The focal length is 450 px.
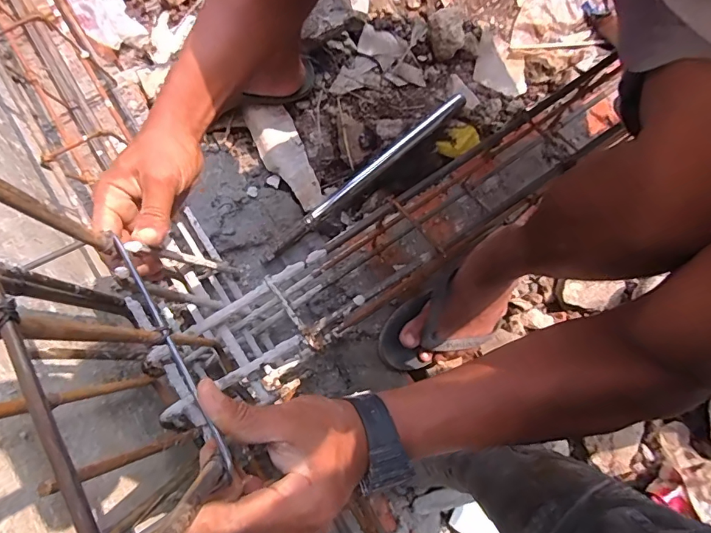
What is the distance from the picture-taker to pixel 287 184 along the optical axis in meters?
0.723

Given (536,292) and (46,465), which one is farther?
(536,292)

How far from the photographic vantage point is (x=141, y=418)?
44.0 cm

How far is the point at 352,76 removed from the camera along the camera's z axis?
0.779 metres

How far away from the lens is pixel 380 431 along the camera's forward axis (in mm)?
315

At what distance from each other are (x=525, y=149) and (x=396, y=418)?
1.852 ft

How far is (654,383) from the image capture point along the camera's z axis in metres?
0.332

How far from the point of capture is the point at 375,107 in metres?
0.799

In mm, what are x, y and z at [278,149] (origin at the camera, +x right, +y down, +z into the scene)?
(-128, -192, 729)

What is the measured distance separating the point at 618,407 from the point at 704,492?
41.0cm

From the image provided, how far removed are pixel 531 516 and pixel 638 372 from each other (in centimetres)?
14.5

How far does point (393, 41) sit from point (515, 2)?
0.245 m

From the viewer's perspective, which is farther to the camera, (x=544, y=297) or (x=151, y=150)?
(x=544, y=297)

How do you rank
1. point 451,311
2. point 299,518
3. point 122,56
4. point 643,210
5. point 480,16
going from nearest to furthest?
point 299,518 → point 643,210 → point 451,311 → point 122,56 → point 480,16

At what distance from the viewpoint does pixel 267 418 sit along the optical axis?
0.922ft

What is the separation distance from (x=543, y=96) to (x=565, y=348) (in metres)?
0.648

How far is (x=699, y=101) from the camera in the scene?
0.259m

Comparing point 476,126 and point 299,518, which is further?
point 476,126

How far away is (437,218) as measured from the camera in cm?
72.1

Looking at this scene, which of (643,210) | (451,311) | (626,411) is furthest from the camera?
(451,311)

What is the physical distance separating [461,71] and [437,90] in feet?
0.197

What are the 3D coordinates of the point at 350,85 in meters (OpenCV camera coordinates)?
(-0.011, -0.311, 0.776)

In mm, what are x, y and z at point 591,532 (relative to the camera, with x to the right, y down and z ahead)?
(154, 175, 315)
